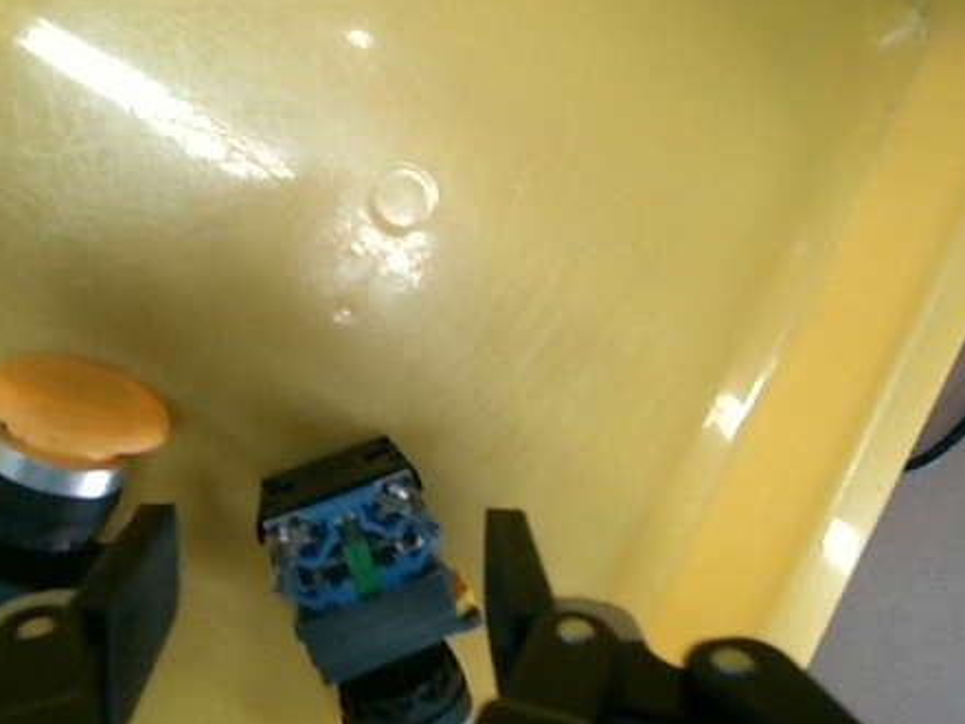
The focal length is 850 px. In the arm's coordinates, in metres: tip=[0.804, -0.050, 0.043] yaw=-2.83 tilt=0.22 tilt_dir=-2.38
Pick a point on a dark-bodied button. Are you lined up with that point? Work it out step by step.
Dark-bodied button: at (367, 558)
Spot straight below the gripper: (323, 521)
Error right in the image ≈ 0.009 m
Error up in the image ≈ -0.008 m
Image right, in the arm's axes = (cos(yaw), sin(yaw)) = (cos(-2.83), sin(-2.83)) = (-0.952, -0.307)
Image up, in the arm's axes = (-sin(yaw), cos(yaw)) = (0.307, -0.952)
Move = error right × image right + error up × image up = 0.009 × (-0.952, -0.307) + (-0.008) × (0.307, -0.952) = (-0.011, 0.005) m
Goal = tip + move = (0.804, -0.050) + (-0.011, 0.005) = (0.793, -0.045) m
Distance to move = √((-0.011)² + 0.005²) = 0.012 m
Lined up (within 0.02 m)? 0.012 < 0.02, so yes
